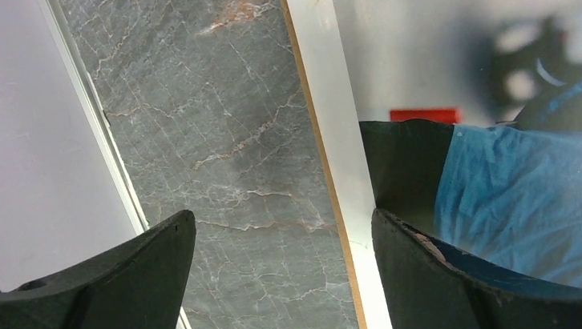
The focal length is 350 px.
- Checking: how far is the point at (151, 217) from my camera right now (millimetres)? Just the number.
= 222
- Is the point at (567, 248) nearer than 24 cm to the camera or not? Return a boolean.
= True
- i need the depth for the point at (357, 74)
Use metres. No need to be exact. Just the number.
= 0.13
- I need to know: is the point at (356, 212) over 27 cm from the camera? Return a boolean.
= False
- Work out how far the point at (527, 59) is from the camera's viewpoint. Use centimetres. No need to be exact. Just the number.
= 11
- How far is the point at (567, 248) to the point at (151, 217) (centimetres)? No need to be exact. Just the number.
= 21
